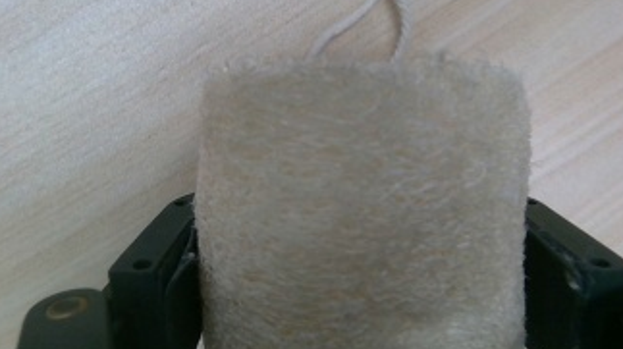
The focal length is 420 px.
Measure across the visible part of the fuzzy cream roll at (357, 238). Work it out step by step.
True span ≈ 5.5 cm
Opposite edges: (199, 240), (523, 237)
Apparent span = √((523 - 199)² + (240 - 237)²) = 324 px
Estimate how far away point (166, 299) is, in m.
0.068
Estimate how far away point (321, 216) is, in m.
0.062
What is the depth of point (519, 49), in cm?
12.4
